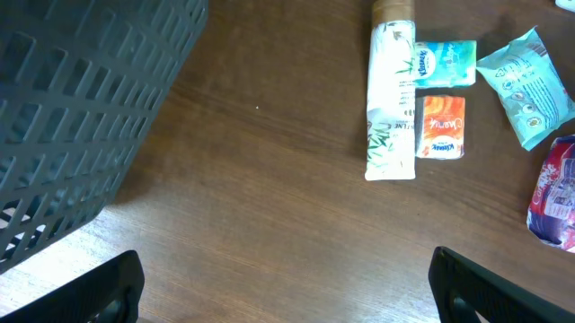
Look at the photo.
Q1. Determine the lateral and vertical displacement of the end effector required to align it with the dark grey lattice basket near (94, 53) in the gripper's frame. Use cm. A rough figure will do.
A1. 13 cm to the left / 5 cm up

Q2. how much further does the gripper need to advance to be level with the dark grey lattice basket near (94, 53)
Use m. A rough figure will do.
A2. 0.14 m

